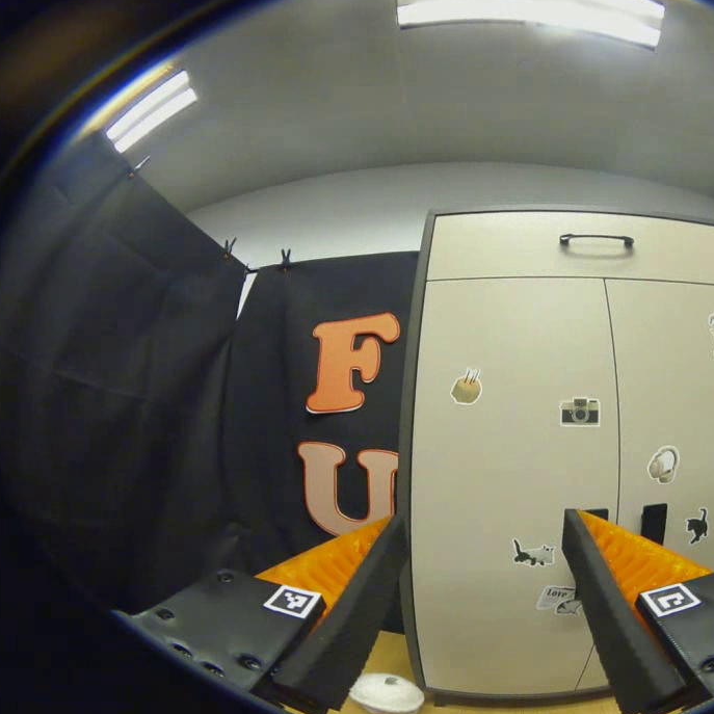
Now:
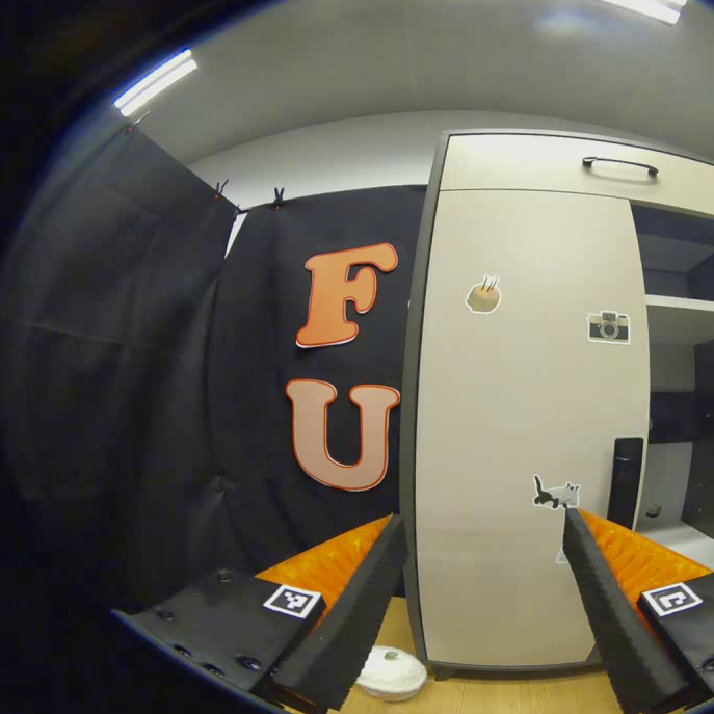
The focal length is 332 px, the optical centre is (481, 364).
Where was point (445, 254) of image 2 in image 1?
[432, 346]
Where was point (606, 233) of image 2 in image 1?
[581, 316]
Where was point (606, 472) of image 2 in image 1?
hidden
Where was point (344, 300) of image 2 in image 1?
[350, 369]
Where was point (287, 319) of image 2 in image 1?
[297, 384]
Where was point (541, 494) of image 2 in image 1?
[520, 554]
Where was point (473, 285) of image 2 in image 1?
[457, 377]
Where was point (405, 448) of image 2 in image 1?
[403, 512]
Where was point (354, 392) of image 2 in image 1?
[362, 456]
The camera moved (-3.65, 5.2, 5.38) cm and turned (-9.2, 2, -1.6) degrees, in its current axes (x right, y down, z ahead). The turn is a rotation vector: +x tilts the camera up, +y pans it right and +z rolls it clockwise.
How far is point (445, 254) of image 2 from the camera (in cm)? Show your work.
Same point in image 1: (432, 346)
Lens distortion: too large to triangulate
Depth by eye ~ 38.5 cm
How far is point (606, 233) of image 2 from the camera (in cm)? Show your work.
Same point in image 1: (581, 316)
Lens distortion: too large to triangulate
Depth by eye ~ 37.1 cm
